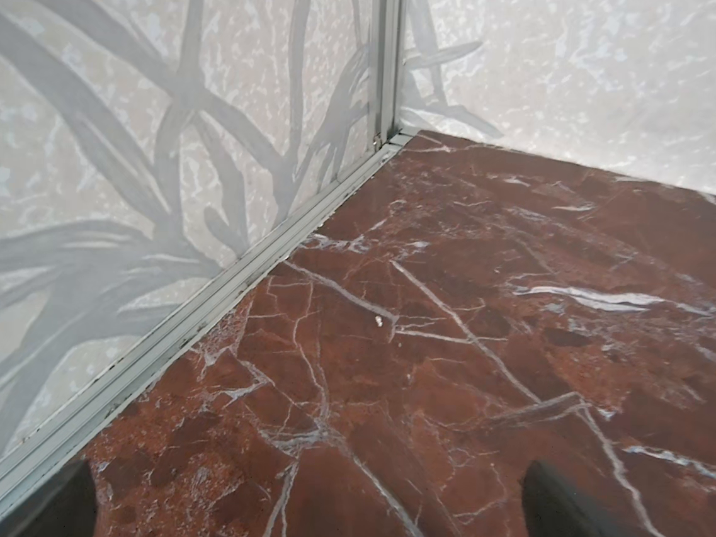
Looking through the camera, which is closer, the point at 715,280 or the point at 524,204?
the point at 715,280

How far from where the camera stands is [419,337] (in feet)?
0.968

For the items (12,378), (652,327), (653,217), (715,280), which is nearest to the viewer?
(12,378)

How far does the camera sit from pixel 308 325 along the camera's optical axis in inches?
11.83

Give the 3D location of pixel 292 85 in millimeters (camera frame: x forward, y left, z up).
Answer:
(411, 67, 171)

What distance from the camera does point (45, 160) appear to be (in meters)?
0.239

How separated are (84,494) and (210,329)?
0.718 ft

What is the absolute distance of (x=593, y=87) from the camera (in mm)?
456

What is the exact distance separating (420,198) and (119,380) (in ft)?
0.982

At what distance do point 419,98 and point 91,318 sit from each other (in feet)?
1.452

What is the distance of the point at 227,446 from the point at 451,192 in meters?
0.301

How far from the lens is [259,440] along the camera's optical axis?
239 millimetres

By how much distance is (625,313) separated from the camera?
31.6 cm

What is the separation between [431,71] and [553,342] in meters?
0.356

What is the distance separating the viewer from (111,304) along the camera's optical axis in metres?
0.310

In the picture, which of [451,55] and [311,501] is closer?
[311,501]

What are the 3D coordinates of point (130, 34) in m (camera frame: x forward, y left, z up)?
(0.259, 0.151, 0.145)

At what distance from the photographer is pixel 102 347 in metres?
0.314

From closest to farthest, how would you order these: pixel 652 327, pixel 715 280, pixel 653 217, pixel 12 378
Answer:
pixel 12 378, pixel 652 327, pixel 715 280, pixel 653 217

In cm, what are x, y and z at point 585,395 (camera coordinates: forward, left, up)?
(26.8, -13.1, -6.8)

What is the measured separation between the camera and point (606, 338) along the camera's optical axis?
300 mm

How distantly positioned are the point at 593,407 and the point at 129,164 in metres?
0.332
